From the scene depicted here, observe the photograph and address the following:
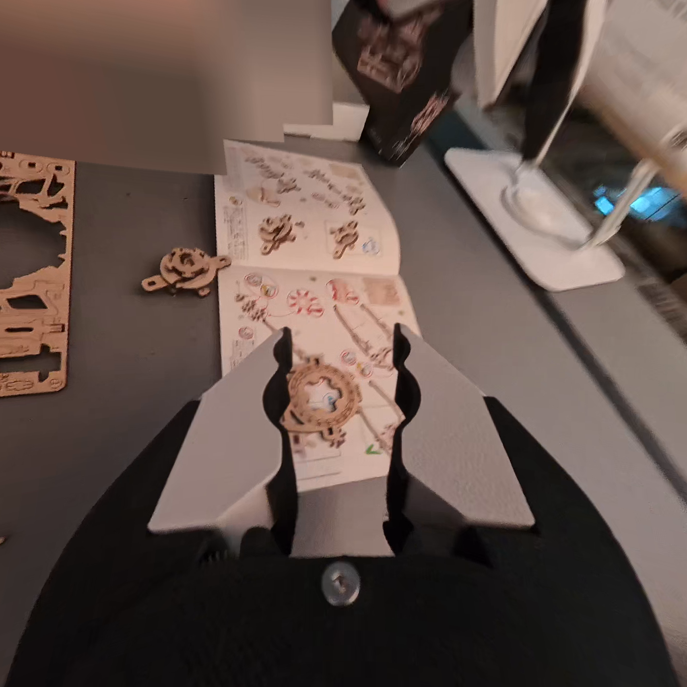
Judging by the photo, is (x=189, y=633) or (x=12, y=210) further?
(x=12, y=210)

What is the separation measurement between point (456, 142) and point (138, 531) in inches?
20.70

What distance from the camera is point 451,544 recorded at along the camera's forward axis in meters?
0.064

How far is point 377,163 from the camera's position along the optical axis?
35.6 cm

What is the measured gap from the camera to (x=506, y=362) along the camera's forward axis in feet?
0.853

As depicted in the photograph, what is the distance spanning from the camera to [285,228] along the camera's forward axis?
0.243 meters

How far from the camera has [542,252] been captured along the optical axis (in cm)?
35.9

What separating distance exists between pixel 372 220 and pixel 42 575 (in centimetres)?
28.4

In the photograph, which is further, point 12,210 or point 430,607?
point 12,210

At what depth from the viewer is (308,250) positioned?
246 millimetres

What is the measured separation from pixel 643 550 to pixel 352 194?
34.2 cm

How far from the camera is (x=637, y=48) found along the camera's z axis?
23.9 cm

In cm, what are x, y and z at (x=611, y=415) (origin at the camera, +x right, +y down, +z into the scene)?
(22.5, 6.0, 26.4)

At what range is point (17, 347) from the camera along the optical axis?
158 mm

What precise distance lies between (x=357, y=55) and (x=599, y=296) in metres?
0.372

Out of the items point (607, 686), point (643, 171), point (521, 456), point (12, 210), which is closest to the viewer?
point (607, 686)

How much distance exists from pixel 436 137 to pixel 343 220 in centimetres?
27.1

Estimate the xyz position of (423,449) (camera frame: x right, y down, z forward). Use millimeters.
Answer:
(19, 25, 76)

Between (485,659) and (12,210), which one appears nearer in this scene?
(485,659)

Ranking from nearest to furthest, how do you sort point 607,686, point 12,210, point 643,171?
point 607,686 → point 12,210 → point 643,171

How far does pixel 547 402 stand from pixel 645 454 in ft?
0.306

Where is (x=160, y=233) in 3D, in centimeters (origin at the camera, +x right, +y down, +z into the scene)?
(-12.3, -7.5, 22.6)

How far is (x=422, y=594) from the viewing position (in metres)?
0.047
